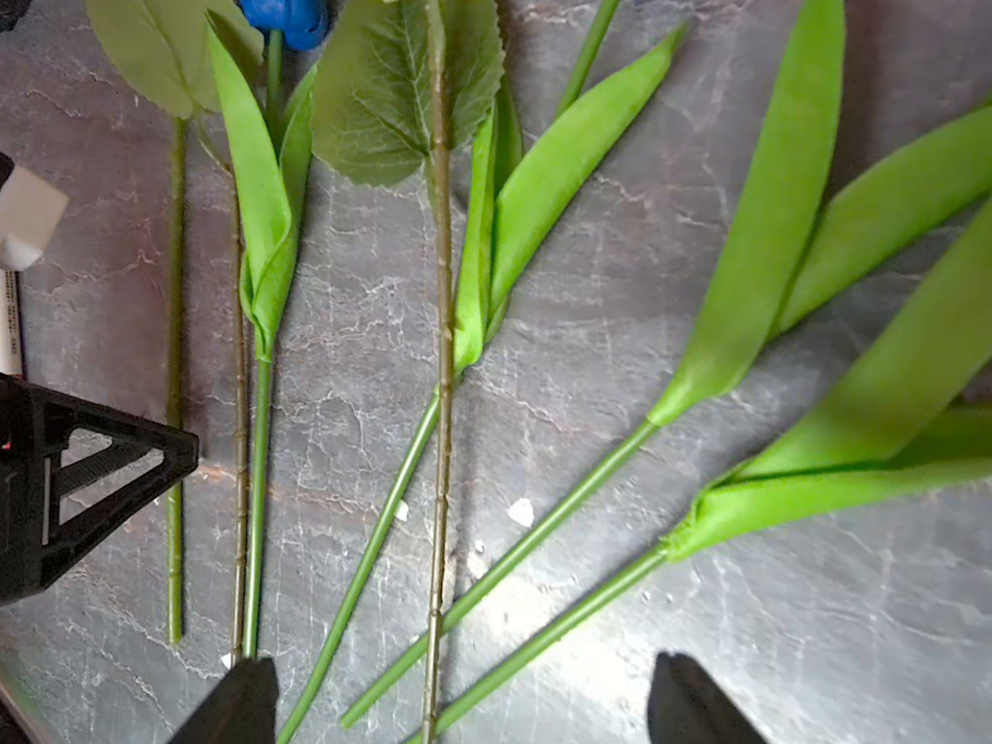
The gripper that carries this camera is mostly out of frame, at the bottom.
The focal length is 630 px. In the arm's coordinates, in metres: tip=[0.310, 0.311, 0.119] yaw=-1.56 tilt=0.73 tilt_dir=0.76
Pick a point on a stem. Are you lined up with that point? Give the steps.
Stem: at (623, 451)
Where the gripper would land, going straight down: (643, 542)
Gap right in the picture ≈ -0.003 m
Gap up in the picture ≈ 0.026 m
Picture right, in the arm's axes = (cos(yaw), sin(yaw)) = (cos(-1.56), sin(-1.56)) = (0.011, -1.000)
Picture up, in the arm's axes = (-sin(yaw), cos(yaw)) = (1.000, 0.011)
Move = gap right * picture right + gap up * picture up = -0.003 * (0.011, -1.000) + 0.026 * (1.000, 0.011) = (0.026, 0.003) m
Goal = tip + move = (0.310, 0.311) + (0.026, 0.003) = (0.336, 0.314) m
Length of the move = sqrt(0.026^2 + 0.003^2) = 0.026 m
Lined up (within 0.02 m)? 0.026 >= 0.02, so no
